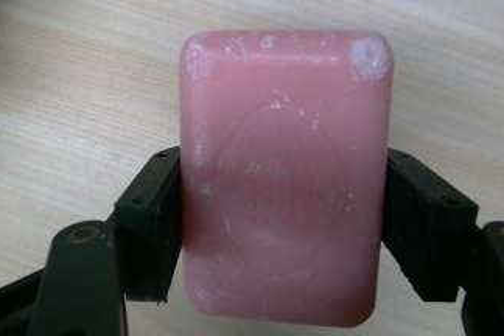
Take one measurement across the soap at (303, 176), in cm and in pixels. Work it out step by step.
Physical span ≈ 4.7 cm
Edge pixels: (183, 172), (385, 180)
Apparent span = √((385 − 183)² + (180 − 172)²) = 202 px
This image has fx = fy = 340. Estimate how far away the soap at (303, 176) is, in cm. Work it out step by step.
Distance = focal length × physical span ÷ apparent span = 340 × 4.7 ÷ 202 = 7.9 cm
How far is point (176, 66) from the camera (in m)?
0.144
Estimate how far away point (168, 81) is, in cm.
14.6
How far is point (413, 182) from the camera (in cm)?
7.7
